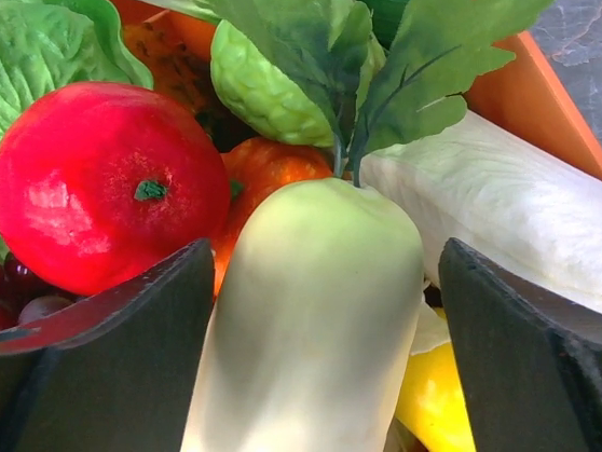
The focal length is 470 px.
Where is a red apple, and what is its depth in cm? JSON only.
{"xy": [103, 199], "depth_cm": 13.5}
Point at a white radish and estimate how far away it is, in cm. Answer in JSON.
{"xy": [308, 367], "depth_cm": 12.5}
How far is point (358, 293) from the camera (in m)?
0.13
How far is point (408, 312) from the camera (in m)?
0.14
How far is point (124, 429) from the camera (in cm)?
8.4
